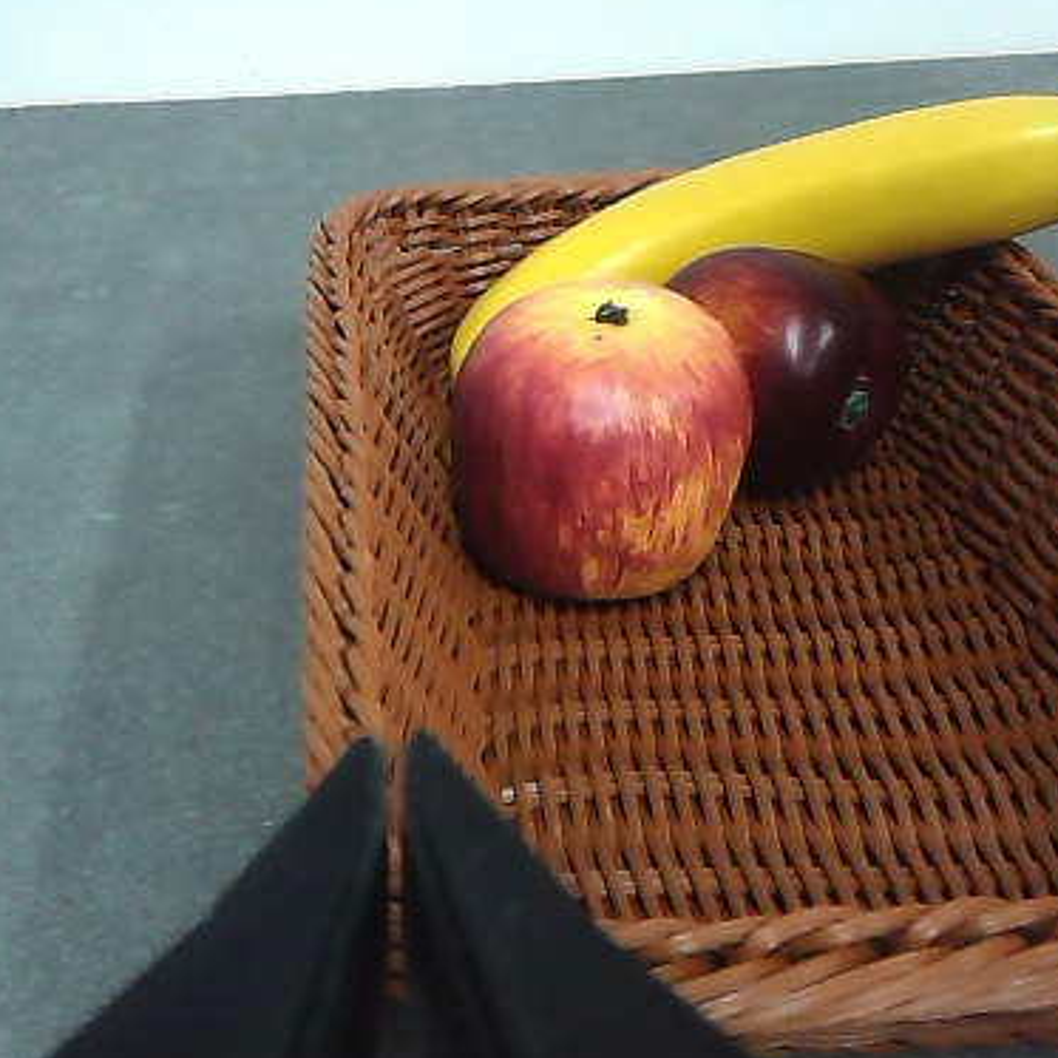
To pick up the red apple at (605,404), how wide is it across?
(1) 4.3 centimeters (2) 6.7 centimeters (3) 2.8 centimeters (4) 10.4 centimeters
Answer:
2
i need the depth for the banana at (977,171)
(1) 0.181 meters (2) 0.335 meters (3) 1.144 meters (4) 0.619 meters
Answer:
2
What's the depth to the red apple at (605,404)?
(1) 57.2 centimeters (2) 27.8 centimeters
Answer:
2
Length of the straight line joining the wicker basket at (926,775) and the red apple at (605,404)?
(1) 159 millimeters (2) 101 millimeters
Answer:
2
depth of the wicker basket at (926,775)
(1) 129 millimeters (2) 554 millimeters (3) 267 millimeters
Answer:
3
